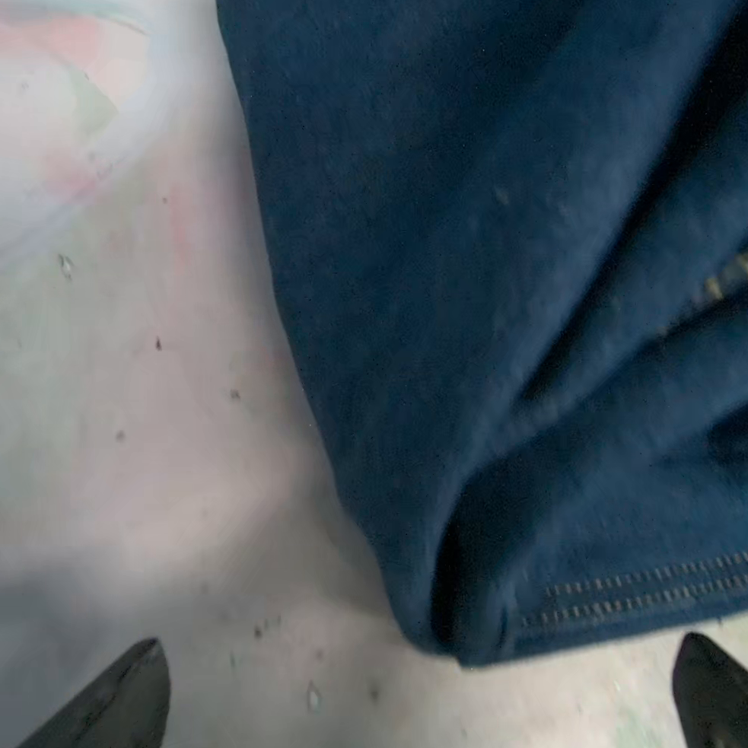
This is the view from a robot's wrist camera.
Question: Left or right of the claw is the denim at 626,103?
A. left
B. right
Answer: B.

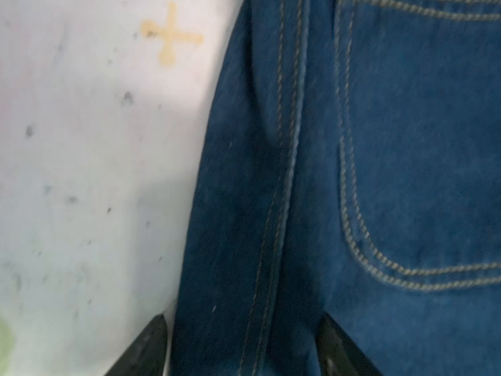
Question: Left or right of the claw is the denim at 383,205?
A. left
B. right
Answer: B.

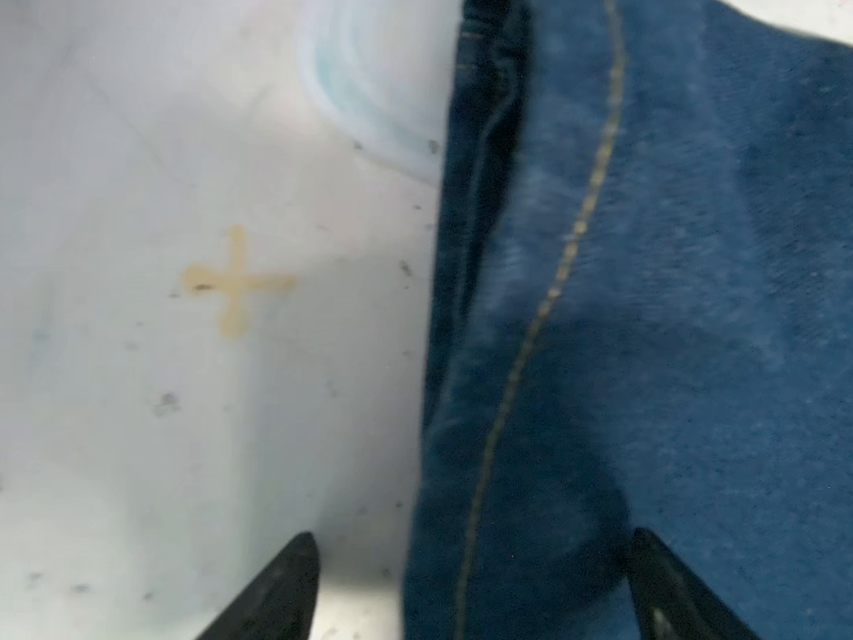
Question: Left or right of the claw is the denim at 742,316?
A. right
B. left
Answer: A.

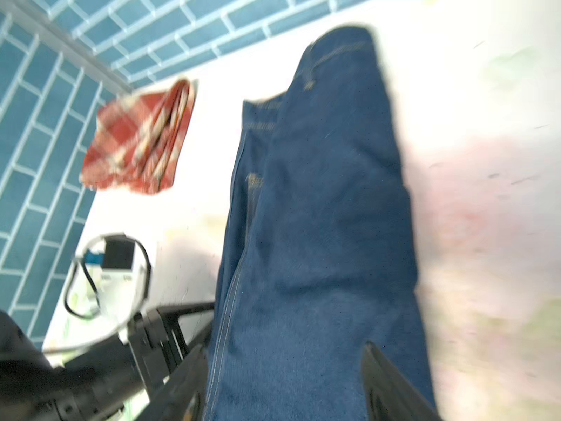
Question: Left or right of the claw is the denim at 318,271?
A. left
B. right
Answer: B.

